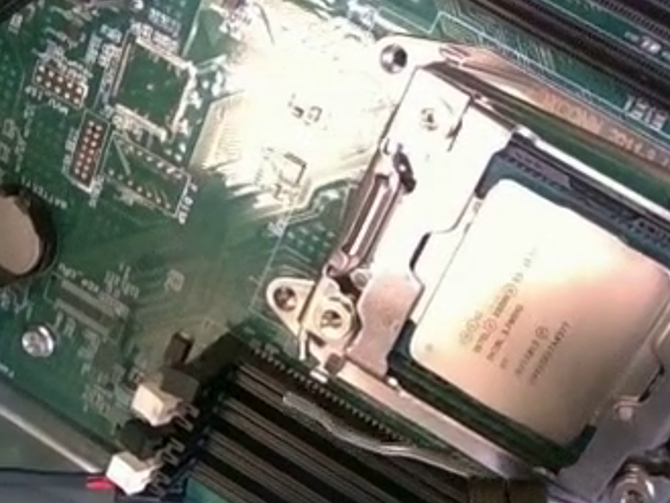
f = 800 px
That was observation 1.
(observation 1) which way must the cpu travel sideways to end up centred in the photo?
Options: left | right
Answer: left
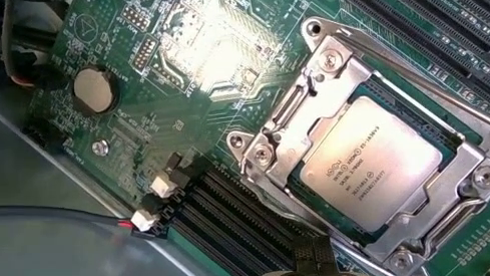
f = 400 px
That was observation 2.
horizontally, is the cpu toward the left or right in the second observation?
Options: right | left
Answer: right
